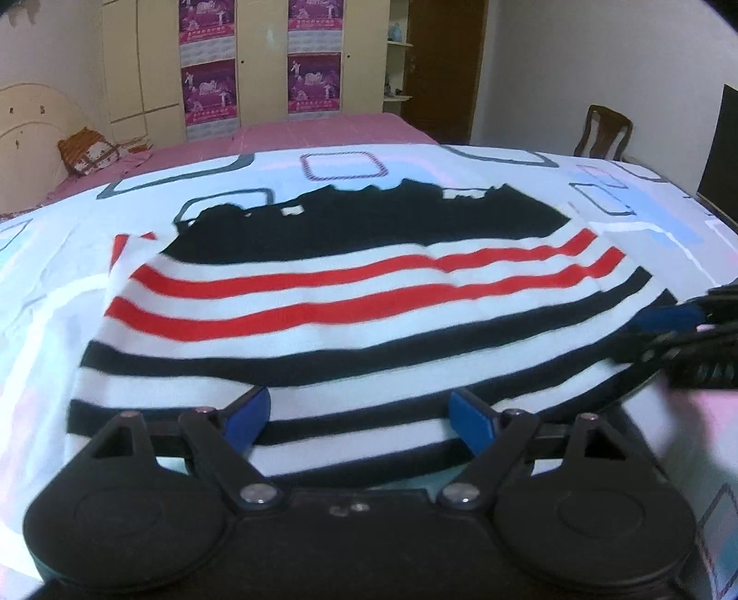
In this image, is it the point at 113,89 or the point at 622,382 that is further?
the point at 113,89

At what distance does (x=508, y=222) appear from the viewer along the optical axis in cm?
30.3

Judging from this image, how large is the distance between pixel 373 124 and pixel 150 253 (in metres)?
1.716

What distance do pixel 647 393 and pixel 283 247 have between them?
0.910ft

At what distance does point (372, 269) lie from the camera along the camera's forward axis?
218 mm

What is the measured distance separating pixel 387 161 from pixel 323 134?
117.4cm

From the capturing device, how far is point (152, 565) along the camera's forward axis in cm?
3.5

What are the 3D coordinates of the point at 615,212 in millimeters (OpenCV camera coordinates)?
(395, -161, 412)

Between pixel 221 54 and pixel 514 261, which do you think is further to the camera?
pixel 221 54

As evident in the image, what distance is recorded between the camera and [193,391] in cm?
14.8

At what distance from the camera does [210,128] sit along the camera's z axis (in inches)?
77.40

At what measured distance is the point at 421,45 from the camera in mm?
2292

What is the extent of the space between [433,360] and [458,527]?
0.125 metres

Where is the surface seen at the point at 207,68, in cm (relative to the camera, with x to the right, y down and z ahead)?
(-104.6, -164.9, 167.5)

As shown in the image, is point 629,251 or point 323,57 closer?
point 629,251

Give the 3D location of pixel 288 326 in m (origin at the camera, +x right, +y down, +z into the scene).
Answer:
(-0.040, 0.006, 0.179)

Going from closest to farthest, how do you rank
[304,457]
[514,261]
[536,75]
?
[304,457]
[514,261]
[536,75]

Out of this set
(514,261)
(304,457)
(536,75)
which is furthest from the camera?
(536,75)

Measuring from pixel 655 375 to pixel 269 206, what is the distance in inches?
14.21

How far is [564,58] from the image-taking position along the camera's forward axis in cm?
174.7

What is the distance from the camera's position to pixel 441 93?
267.0cm

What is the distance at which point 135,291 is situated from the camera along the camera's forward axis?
179mm

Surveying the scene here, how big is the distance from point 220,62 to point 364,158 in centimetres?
214.2
